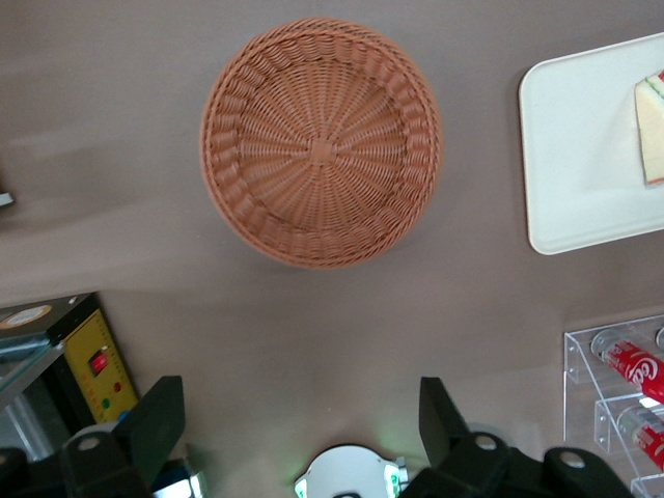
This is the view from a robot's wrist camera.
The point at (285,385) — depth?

Roughly 65.8 cm.

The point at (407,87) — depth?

Roughly 47.1 cm.

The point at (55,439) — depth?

Roughly 51.1 cm.

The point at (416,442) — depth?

Roughly 70.9 cm.

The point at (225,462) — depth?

Roughly 70.5 cm.

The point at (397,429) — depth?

Roughly 69.6 cm.

